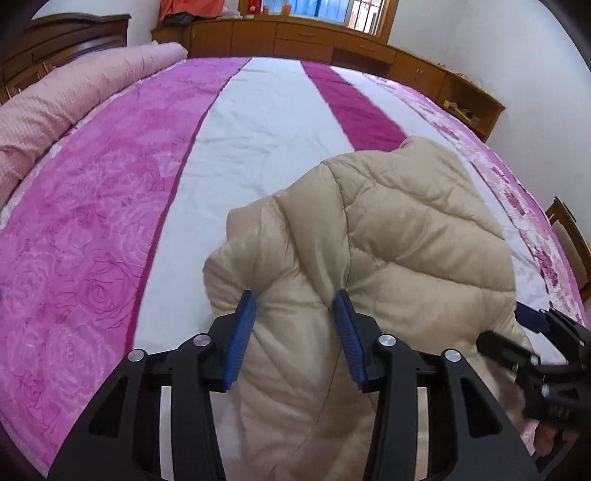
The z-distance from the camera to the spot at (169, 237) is 21cm.
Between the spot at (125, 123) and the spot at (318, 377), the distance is 59cm.
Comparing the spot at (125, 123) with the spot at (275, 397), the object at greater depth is the spot at (125, 123).
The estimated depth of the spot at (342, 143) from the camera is 38cm.
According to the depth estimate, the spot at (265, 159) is 32cm from the camera.
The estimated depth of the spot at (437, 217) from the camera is 12cm.
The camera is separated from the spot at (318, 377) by 10cm.
